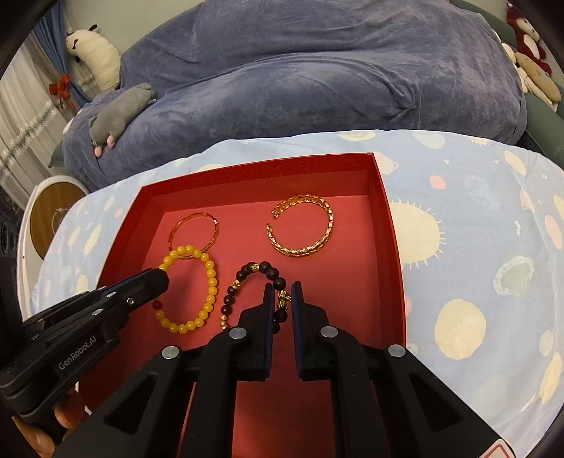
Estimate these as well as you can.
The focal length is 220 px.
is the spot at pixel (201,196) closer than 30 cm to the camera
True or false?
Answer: True.
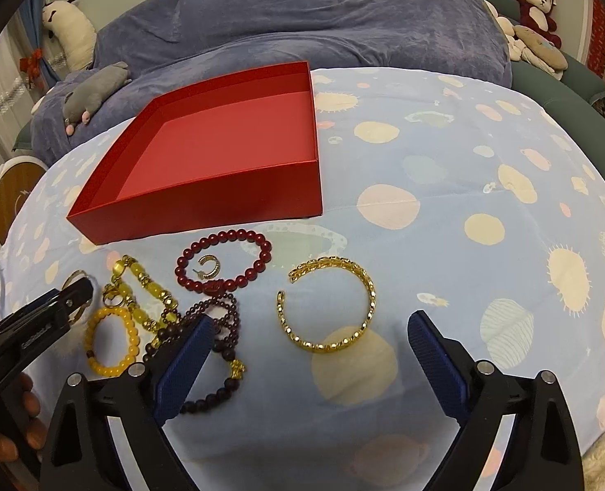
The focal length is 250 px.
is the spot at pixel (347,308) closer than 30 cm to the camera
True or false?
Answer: True.
